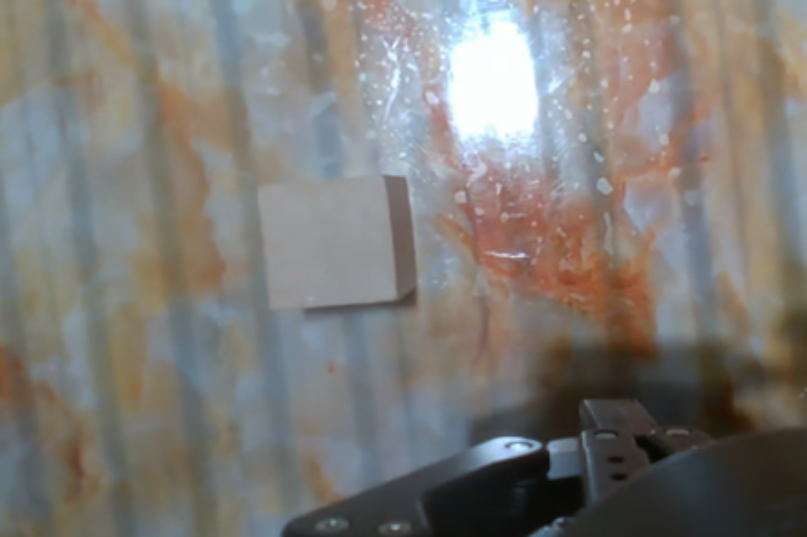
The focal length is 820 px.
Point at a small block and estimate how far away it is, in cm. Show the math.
Position in the image: (335, 243)
Edge pixels: (333, 179), (342, 305)
Size in pixels = √((342 − 333)² + (305 − 179)²) = 126 px
Actual size ≈ 5.6 cm
Depth = focal length × actual size / size in pixels = 820 × 5.6 / 126 = 36.4 cm
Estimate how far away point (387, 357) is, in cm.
43.1
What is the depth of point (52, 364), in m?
0.441
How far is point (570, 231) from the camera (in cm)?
42.4
